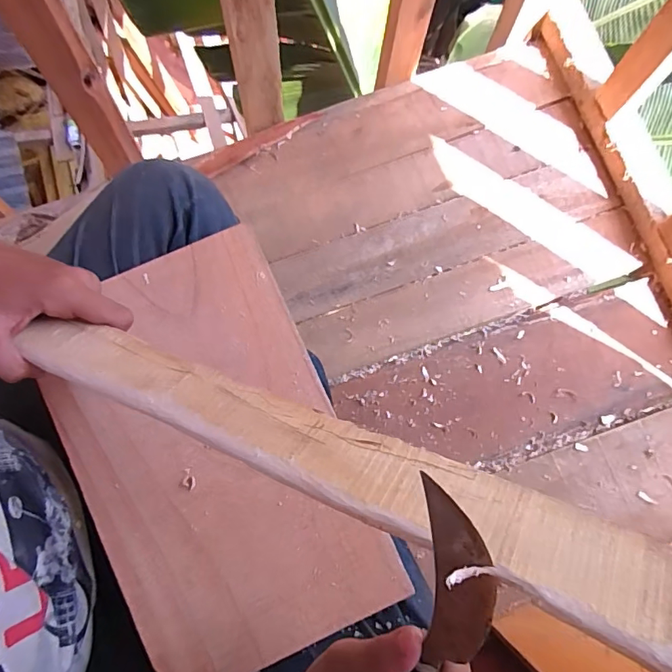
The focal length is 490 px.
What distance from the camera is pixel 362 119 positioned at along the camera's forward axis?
2.390 feet

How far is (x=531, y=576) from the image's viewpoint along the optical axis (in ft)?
0.579

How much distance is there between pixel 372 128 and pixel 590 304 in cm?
38.9

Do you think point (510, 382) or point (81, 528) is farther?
point (510, 382)

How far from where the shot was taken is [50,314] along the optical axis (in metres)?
0.324

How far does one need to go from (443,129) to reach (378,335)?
316 millimetres

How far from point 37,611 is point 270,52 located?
2.010 feet

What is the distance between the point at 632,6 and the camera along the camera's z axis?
1.352 m

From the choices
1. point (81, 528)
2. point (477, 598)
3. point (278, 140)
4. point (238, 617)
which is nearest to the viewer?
point (477, 598)

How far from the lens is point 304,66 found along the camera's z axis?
1.068 m

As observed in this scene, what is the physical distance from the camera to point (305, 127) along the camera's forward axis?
0.720 m

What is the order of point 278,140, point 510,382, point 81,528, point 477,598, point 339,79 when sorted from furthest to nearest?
point 339,79 > point 278,140 > point 510,382 > point 81,528 > point 477,598

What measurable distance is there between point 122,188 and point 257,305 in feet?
0.514

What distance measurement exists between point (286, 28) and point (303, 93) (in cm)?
23.3

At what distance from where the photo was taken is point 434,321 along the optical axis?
0.656 metres

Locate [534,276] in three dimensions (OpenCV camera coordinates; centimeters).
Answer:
(26.7, -7.7, 67.7)

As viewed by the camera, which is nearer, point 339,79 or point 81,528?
point 81,528

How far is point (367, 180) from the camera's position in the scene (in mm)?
712

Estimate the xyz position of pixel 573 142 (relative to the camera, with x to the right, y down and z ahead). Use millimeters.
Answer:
(335, -271, 727)

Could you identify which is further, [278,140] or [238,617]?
[278,140]

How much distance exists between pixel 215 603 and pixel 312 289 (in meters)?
0.409

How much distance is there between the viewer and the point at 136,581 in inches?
14.08

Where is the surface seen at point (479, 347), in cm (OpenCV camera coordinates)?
(18.8, 1.7, 65.2)
